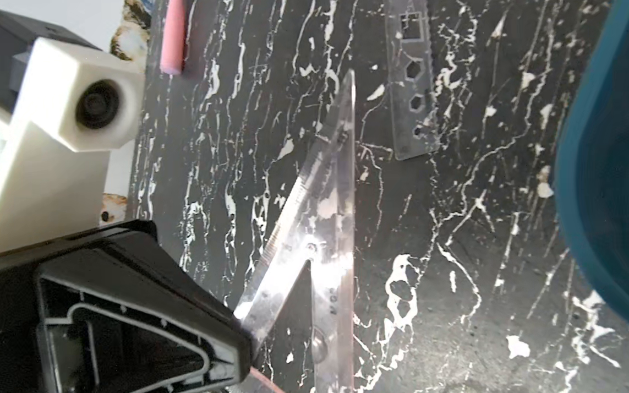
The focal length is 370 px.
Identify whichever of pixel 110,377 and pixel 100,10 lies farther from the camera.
pixel 100,10
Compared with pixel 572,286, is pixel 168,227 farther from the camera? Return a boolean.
true
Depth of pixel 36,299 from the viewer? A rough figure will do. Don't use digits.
fifteen centimetres
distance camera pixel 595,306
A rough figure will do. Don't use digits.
fifteen centimetres
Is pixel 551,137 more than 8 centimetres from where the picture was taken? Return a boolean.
true
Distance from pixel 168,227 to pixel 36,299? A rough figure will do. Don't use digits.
thirty-seven centimetres
